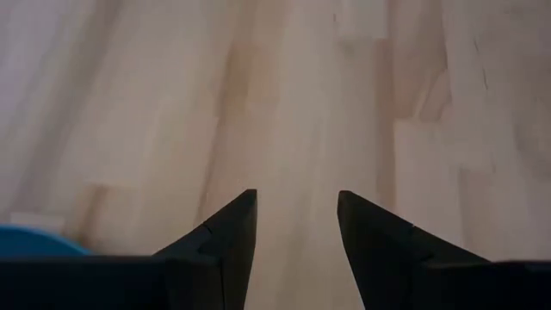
1. gripper pushed 90 millimetres where it points... still short of the blue plate located at (35, 241)?
No
2. Which side would I find the blue plate located at (35, 241) on relative to my fingers, left or right?
Left
3. In image space from the wrist cam, does the gripper go up or down toward the blue plate located at (35, 241)?
Down
